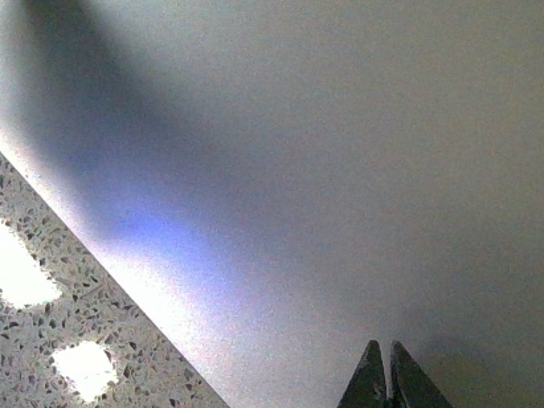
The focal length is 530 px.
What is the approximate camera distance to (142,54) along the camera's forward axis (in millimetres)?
156

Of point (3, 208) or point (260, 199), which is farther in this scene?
point (3, 208)

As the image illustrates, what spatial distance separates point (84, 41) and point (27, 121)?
3.0 cm

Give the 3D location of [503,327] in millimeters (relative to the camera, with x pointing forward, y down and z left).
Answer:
(107, 26, -49)

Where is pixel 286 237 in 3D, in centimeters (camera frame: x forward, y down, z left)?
(12.6, 0.8, -0.4)

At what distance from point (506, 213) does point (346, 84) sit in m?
0.049

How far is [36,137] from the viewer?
0.169 meters

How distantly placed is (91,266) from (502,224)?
11.9 cm

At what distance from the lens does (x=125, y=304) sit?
15.8 centimetres

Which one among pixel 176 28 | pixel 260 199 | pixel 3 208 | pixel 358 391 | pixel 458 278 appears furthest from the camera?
pixel 3 208

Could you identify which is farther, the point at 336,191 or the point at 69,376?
the point at 69,376

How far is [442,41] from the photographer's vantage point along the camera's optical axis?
124mm

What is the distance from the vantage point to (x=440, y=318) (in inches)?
4.28

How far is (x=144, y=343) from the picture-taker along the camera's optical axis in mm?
153

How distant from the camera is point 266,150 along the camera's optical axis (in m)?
0.133

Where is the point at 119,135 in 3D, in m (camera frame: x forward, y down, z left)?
(0.156, -0.019, 0.043)

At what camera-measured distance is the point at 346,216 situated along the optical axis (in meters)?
0.121

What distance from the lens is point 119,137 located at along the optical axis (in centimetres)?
15.6

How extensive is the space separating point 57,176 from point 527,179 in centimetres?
13.0

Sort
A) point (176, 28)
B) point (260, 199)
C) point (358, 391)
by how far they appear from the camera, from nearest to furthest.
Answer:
point (358, 391)
point (260, 199)
point (176, 28)

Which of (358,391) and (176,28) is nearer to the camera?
(358,391)

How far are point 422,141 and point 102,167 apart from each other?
0.300ft

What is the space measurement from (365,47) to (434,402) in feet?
0.286
